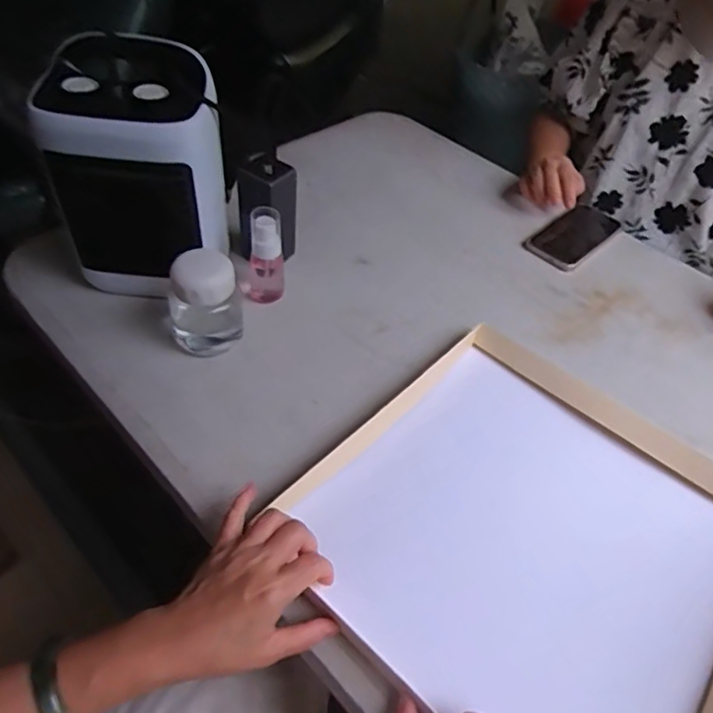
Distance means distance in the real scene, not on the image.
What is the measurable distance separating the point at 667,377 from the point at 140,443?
0.594 metres

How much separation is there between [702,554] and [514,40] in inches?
90.06

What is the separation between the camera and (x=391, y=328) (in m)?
0.686

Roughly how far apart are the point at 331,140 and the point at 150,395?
0.619 m

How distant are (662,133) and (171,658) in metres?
0.970

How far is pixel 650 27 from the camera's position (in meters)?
0.857

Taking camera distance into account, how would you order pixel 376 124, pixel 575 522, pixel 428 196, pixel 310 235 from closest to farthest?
pixel 575 522, pixel 310 235, pixel 428 196, pixel 376 124

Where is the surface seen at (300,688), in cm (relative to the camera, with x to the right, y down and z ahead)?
(-5.4, 31.9, 53.8)

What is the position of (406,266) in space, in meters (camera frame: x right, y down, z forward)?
(0.068, -0.123, 0.763)

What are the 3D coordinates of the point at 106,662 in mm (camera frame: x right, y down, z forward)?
(-166, 202, 370)

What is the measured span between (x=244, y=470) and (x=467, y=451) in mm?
218

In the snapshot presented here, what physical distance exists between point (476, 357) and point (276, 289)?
26.3cm

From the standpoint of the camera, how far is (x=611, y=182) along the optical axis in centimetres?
95.3

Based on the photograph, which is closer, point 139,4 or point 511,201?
point 511,201

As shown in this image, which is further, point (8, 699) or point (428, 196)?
point (428, 196)

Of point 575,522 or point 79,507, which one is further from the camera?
point 79,507

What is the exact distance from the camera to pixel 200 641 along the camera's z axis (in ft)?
1.248

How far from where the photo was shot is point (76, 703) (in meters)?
0.364

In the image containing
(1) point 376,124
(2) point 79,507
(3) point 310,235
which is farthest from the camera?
(2) point 79,507

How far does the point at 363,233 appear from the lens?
810 millimetres

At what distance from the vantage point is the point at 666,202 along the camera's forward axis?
3.036 ft

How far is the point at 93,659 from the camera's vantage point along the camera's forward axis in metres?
0.371

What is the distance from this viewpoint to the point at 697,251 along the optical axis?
962 millimetres
